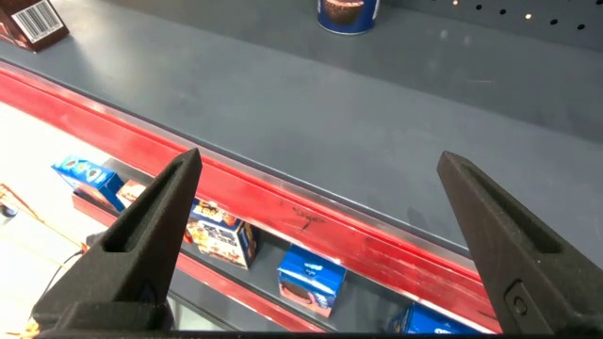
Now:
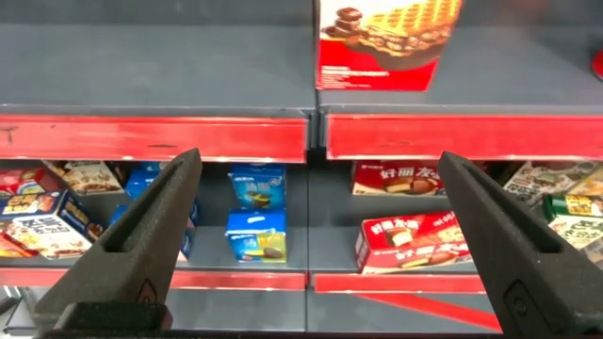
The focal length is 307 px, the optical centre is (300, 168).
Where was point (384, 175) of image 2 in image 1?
hidden
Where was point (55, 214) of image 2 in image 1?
[235, 232]
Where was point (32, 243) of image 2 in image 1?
[198, 239]
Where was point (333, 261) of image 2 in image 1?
out of view
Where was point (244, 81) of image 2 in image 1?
[589, 237]
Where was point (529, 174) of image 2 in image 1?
out of view
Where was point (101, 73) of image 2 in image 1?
[396, 157]
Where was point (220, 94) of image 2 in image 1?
hidden
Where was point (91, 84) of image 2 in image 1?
[387, 170]
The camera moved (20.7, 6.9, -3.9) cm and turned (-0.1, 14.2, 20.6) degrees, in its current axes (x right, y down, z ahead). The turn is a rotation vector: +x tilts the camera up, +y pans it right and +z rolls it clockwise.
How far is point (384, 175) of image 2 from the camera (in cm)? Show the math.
Match in image 1: hidden, so can't triangulate
Depth by eye ≈ 60.9 cm
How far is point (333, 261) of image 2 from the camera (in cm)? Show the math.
Match in image 1: out of view, so can't triangulate
Depth by eye ≈ 57.1 cm
